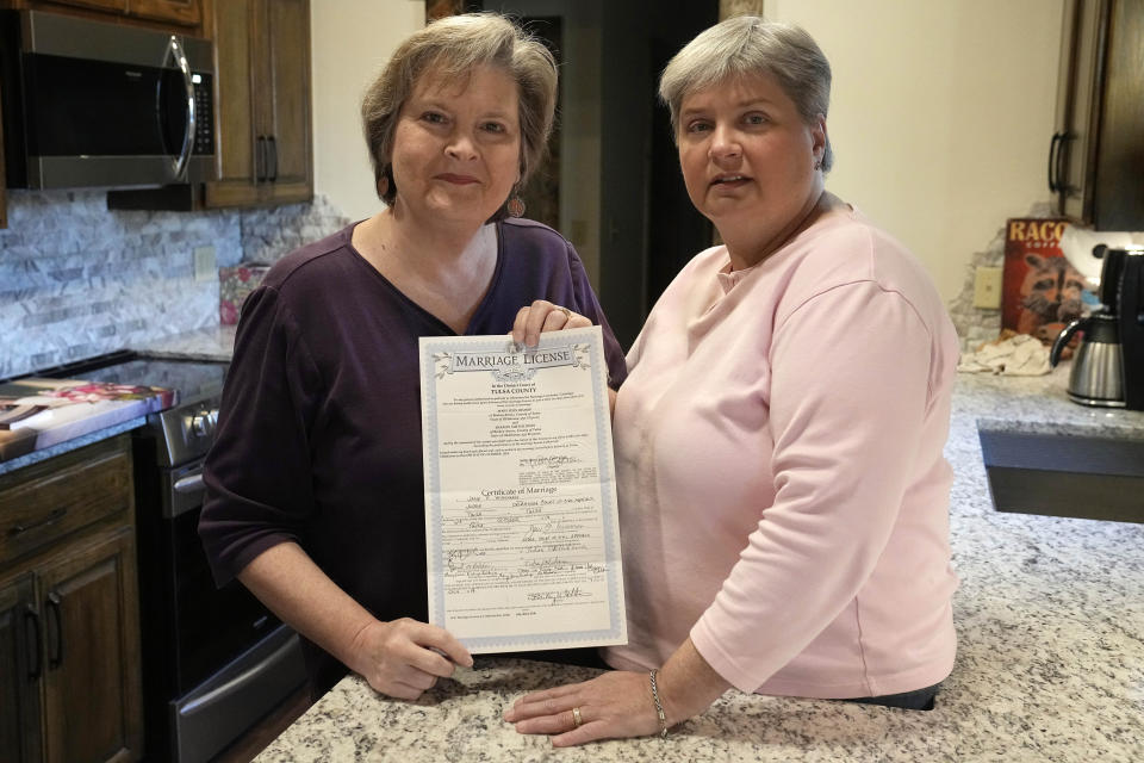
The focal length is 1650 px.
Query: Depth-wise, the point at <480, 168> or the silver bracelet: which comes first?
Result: The silver bracelet
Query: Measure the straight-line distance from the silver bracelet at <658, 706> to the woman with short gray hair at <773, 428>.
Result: 0.31 m
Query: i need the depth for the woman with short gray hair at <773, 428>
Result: 1.67 m
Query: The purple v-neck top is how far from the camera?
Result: 1.93 m
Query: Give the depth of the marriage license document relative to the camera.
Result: 1.81 m
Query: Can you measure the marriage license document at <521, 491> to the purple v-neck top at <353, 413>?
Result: 0.25 m
